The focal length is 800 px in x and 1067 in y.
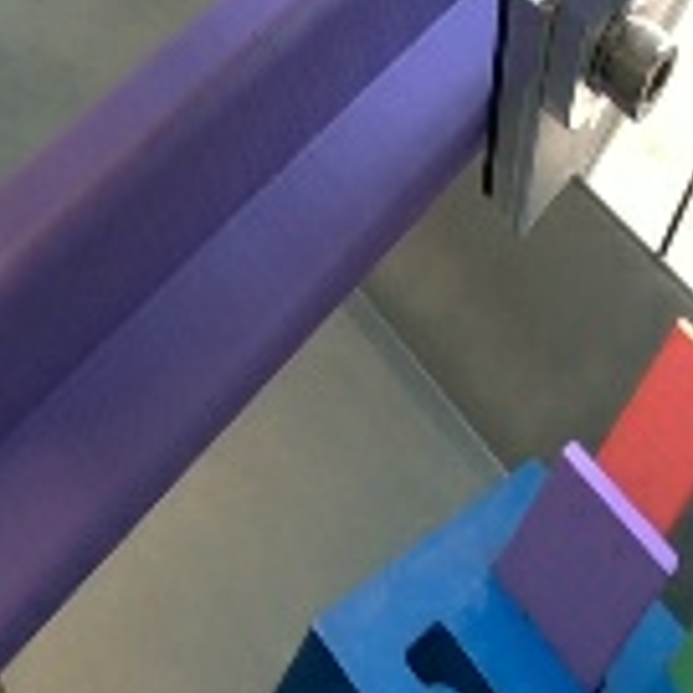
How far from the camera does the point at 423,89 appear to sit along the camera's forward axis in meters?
0.201

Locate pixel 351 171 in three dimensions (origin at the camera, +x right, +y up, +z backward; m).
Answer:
(0.001, 0.032, -0.195)

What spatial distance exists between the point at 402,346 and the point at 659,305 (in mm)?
180

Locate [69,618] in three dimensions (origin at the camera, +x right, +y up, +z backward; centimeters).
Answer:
(-8.9, -6.5, -27.1)

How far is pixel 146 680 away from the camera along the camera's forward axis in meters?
0.275

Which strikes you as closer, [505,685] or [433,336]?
[505,685]

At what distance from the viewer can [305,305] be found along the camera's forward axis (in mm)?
187

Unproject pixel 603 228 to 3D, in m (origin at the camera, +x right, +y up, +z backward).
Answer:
(0.176, 0.061, -0.536)

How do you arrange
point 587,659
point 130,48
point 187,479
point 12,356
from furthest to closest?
point 130,48 → point 187,479 → point 587,659 → point 12,356

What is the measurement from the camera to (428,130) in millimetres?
197

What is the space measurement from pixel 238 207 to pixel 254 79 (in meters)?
0.025

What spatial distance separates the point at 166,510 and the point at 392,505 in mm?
143

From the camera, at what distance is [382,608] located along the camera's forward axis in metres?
0.280

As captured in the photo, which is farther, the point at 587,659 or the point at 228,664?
the point at 587,659

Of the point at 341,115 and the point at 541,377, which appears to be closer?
the point at 341,115

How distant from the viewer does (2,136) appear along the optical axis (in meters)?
0.391

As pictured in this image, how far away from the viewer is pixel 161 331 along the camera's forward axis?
0.185 meters

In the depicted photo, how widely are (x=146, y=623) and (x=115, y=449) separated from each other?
126mm

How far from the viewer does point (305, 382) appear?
0.464 metres

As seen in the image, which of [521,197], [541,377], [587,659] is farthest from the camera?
[541,377]

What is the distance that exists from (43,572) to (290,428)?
0.256 m

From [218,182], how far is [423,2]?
0.065m

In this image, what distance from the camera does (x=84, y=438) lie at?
7.01 inches
